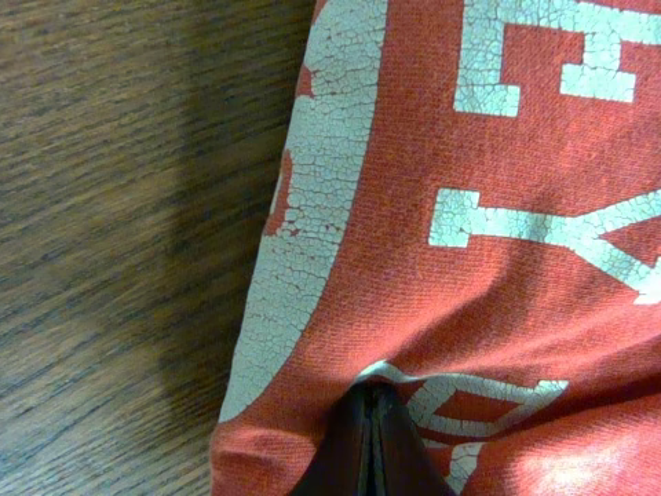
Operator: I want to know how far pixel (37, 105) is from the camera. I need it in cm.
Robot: It's 8.3 cm away.
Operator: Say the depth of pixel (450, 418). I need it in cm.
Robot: Depth: 9.0 cm.
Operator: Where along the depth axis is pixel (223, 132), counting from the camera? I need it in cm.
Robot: 9.3 cm, roughly.
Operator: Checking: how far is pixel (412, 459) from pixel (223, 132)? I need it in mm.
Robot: Around 69 mm.
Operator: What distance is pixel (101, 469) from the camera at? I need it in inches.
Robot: 3.6 in or so.
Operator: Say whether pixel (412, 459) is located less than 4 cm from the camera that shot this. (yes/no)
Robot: No.
